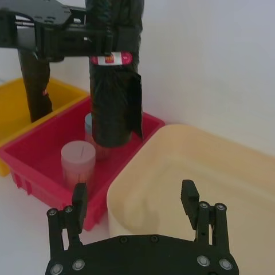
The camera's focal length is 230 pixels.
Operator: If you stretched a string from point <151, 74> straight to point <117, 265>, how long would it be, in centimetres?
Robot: roughly 36.6 cm
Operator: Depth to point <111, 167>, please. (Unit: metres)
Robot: roughly 0.419 m
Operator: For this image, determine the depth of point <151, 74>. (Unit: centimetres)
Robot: roughly 41.9 cm
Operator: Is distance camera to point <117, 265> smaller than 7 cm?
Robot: no
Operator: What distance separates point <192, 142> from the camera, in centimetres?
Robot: roughly 43.4 cm
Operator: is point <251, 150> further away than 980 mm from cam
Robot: no
